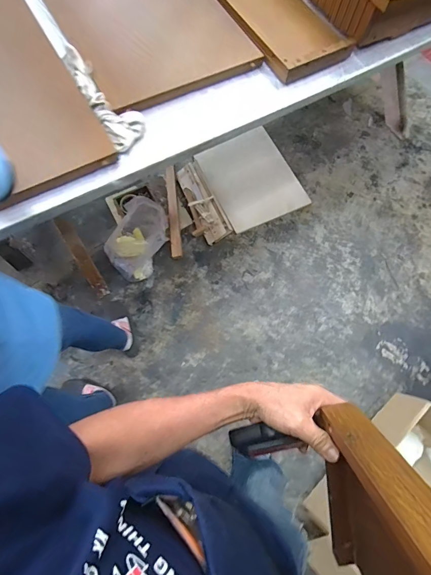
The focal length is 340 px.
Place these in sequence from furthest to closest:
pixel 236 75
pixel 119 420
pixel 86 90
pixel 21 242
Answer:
pixel 21 242
pixel 236 75
pixel 86 90
pixel 119 420

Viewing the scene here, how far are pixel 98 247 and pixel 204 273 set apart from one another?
0.477 m

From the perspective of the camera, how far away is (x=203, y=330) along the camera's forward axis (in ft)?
4.636

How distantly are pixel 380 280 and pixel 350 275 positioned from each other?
0.140m

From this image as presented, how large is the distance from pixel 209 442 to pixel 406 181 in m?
1.546

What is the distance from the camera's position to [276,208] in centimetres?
162.2

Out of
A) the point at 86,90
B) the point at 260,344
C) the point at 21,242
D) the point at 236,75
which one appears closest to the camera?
the point at 86,90

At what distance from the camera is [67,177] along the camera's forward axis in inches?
27.45

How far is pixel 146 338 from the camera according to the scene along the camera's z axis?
1.397 m

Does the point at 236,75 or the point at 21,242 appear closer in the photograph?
the point at 236,75

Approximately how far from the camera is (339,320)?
145.7 centimetres

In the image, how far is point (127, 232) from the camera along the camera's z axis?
1.440 meters

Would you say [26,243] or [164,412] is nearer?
[164,412]

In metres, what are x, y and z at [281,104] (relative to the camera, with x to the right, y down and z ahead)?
(0.166, -0.459, 0.863)

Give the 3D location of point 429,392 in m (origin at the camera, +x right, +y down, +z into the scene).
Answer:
(0.851, 0.418, 1.368)

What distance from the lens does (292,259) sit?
61.35 inches

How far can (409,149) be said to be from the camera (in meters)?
1.806

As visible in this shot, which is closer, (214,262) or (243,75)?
(243,75)

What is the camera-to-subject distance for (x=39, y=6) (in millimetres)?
896

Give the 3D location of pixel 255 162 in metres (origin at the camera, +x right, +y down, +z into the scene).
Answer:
(0.191, -0.592, 1.632)

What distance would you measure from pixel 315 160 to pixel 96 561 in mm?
1860

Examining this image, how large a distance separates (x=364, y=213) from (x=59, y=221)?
4.515ft

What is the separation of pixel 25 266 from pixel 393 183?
5.882 ft
